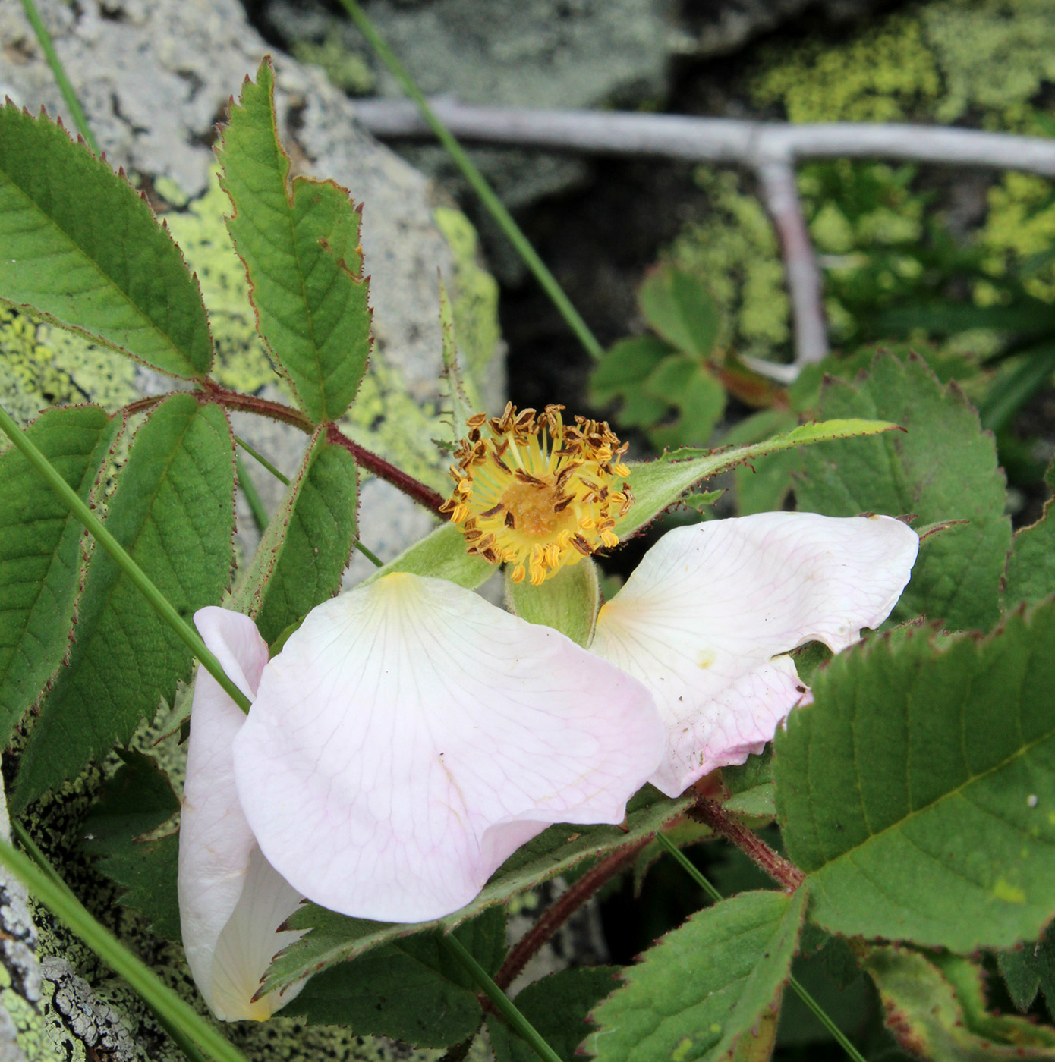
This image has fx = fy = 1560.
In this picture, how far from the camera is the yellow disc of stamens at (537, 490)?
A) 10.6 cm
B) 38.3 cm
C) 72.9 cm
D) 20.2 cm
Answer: A)
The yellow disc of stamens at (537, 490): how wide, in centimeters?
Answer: 1.2 cm
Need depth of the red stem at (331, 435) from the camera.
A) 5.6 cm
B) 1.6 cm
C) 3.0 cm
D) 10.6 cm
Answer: D)
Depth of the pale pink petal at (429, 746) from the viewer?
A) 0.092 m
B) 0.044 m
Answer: A)
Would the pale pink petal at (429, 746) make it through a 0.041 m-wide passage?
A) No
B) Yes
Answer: B)
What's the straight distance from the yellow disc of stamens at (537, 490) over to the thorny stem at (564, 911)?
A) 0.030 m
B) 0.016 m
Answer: A)
